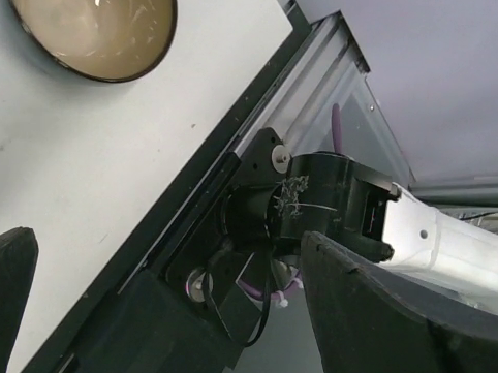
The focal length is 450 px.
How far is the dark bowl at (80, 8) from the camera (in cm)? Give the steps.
Real size: about 11.5 cm
Opposite edges: (12, 8), (177, 8)
Size in pixels = 177 - 12 = 165 px
Distance = focal length * real size / size in pixels = 450 * 11.5 / 165 = 31.4 cm
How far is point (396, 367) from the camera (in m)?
0.081
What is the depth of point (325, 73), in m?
0.550
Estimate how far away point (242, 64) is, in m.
0.456
